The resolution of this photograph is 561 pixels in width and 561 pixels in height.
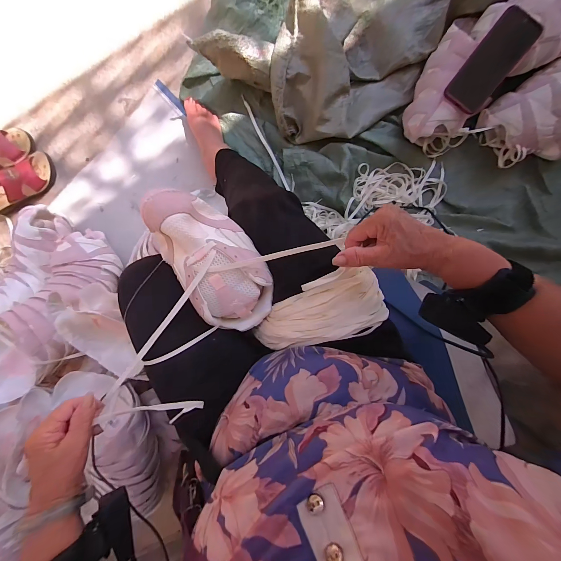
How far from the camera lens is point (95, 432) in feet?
1.13

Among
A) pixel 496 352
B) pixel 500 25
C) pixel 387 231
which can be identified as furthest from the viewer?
pixel 500 25

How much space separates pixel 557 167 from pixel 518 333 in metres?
0.67

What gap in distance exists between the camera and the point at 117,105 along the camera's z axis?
28.00 inches

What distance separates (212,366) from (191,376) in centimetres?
3.2

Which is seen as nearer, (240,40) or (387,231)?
(387,231)

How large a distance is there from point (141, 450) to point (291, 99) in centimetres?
87.3

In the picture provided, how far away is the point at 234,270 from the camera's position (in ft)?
1.16

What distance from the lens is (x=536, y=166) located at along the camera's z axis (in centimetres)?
66.8

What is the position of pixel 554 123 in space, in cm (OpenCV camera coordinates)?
(59.1, -33.8, 56.9)

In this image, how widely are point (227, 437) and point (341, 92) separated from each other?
0.70 meters

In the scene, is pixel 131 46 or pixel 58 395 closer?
pixel 58 395

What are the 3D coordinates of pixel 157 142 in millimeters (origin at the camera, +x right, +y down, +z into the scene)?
(-330, -370, 709)

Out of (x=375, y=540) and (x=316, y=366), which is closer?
(x=375, y=540)

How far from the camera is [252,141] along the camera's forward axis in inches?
27.33

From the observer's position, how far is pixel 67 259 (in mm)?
629

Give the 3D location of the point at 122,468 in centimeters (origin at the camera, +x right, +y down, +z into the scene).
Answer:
(-34.4, 41.0, 57.5)

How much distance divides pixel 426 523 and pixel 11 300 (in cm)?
83.8

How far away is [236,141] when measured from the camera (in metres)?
0.70

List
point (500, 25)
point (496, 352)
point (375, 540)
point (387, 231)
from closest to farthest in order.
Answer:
point (375, 540)
point (387, 231)
point (496, 352)
point (500, 25)

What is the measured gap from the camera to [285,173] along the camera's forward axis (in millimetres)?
690

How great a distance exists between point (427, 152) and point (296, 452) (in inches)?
30.16

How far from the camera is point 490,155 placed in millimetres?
690
